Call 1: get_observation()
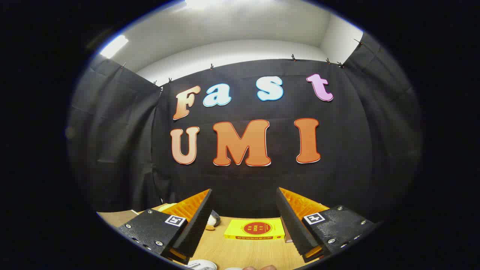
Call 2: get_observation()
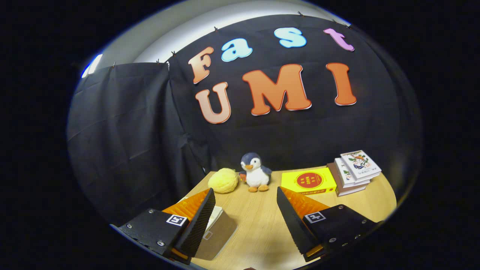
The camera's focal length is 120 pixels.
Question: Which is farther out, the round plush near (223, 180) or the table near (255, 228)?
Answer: round plush

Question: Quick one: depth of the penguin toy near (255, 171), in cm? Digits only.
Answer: 55.2

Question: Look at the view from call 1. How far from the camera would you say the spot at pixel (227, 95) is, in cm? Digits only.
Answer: 87.1

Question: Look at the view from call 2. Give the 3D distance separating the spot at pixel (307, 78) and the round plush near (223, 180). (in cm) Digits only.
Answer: 76.8

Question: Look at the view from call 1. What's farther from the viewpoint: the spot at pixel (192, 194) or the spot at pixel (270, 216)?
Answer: spot at pixel (192, 194)

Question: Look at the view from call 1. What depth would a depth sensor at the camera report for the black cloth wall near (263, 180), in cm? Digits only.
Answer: 70.2

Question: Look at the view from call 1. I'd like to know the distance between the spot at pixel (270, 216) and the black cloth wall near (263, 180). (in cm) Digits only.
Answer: 29.6

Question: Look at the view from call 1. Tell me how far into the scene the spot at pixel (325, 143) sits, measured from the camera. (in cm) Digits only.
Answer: 65.0

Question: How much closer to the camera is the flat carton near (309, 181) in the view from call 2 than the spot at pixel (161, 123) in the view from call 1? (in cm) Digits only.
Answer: 50.9

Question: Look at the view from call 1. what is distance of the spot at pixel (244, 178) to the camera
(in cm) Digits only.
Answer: 72.9

